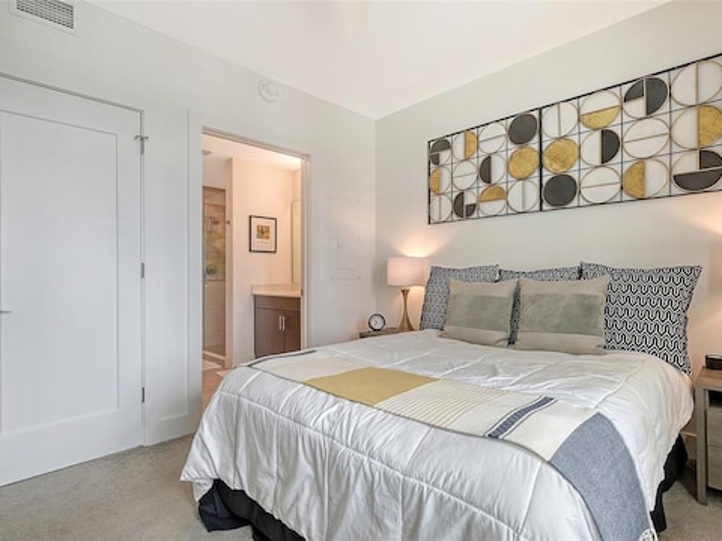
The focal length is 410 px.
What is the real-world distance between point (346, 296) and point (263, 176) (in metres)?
2.17

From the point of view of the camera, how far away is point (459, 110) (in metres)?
3.35

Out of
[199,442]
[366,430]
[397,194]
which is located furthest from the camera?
[397,194]

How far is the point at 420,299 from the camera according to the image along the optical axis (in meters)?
3.70

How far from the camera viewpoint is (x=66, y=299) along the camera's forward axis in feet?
7.95

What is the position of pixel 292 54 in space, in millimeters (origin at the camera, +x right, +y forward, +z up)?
(-477, 2956, 1534)

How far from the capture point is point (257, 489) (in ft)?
4.99

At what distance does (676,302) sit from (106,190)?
10.5 ft

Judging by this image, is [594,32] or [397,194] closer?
[594,32]

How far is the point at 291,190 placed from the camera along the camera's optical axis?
5456mm

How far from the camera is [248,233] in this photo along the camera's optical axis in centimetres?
500

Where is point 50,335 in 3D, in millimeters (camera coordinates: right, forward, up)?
(-1702, 2374, -360)

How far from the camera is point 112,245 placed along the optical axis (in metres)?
2.57

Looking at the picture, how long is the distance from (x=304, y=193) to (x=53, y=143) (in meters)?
1.73

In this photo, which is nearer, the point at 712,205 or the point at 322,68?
the point at 712,205

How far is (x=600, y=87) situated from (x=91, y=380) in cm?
360

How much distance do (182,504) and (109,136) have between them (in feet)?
6.86

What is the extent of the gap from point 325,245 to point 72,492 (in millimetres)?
2335

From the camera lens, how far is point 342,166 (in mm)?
3828

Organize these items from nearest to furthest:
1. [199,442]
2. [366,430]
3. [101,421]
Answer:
[366,430]
[199,442]
[101,421]

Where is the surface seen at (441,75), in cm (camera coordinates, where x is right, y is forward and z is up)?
(64, 321, 154)

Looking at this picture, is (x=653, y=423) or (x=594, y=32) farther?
(x=594, y=32)

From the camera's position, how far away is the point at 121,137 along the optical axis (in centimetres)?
259
